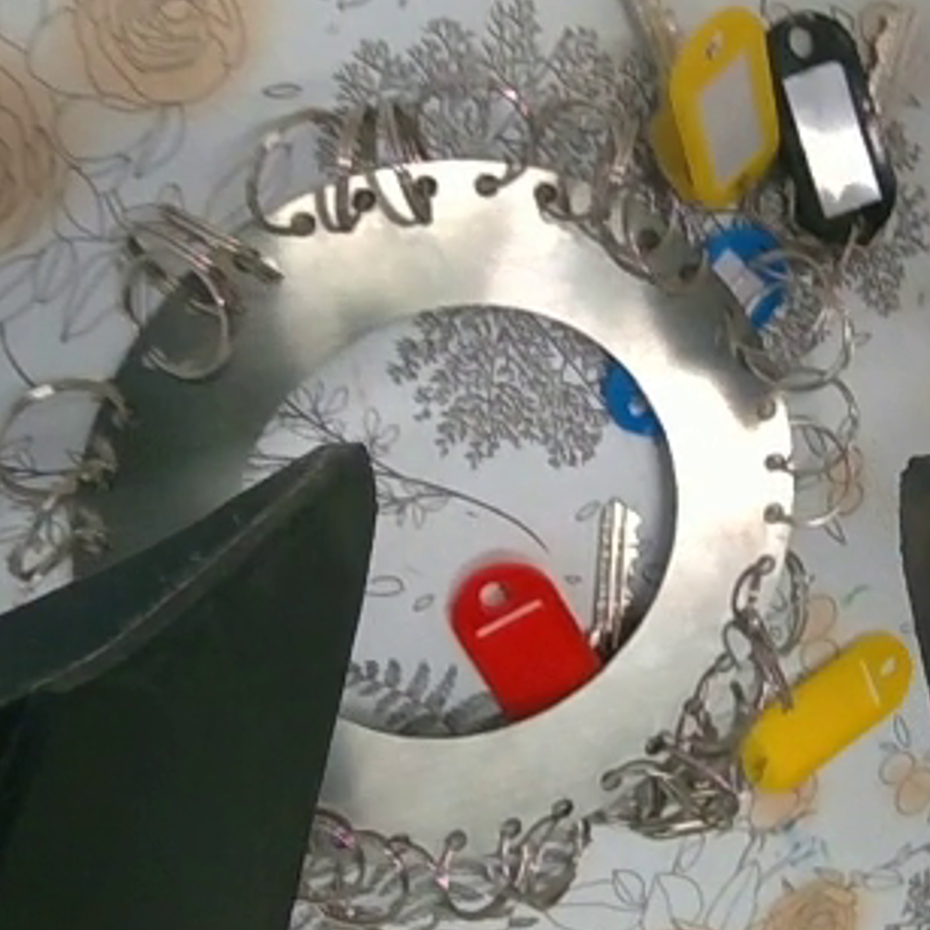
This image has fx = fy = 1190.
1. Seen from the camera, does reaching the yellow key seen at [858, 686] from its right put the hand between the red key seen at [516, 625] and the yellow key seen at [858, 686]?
no
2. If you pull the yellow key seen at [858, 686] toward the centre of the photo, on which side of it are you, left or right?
left
